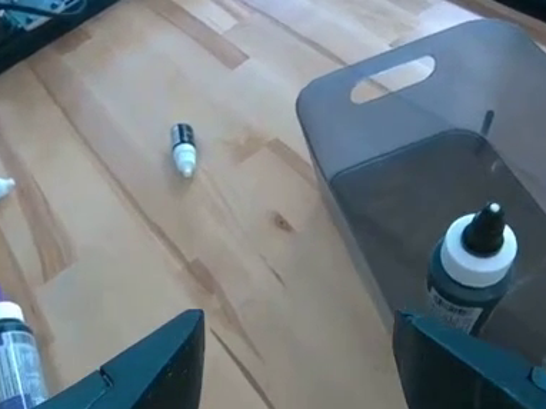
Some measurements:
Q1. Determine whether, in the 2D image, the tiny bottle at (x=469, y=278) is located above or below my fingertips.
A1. In the 2D image, the tiny bottle at (x=469, y=278) is above the fingertips.

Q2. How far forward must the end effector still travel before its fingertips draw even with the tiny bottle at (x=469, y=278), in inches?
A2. 3.0in along the approach axis.

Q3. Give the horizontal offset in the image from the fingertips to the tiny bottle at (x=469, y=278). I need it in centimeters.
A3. About 7.2cm right, I think.

